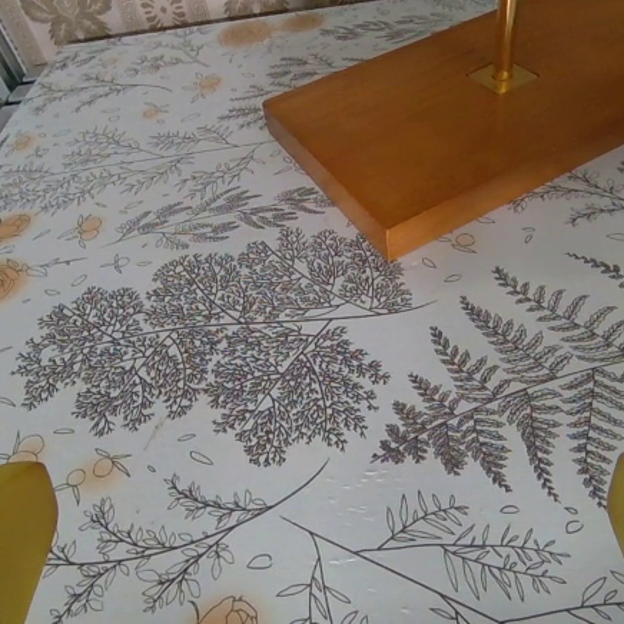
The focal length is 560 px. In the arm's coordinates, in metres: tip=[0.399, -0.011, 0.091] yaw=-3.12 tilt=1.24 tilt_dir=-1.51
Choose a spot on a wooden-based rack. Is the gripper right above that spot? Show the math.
Wooden-based rack: pixel (515, 95)
Spot straight below the gripper: (367, 607)
Error right in the picture ≈ 0.086 m
Error up in the picture ≈ 0.205 m
Picture right, in the arm's axes = (cos(yaw), sin(yaw)) = (cos(-3.12), sin(-3.12)) = (-1.000, -0.022)
Picture up, in the arm's axes = (-sin(yaw), cos(yaw)) = (0.022, -1.000)
Move = error right × picture right + error up × picture up = 0.086 × (-1.000, -0.022) + 0.205 × (0.022, -1.000) = (-0.081, -0.207) m
Goal = tip + move = (0.399, -0.011) + (-0.081, -0.207) = (0.318, -0.218) m
Distance to move = √((-0.081)² + (-0.207)²) = 0.222 m
Lined up (within 0.02 m)? 0.222 ≥ 0.02, so no
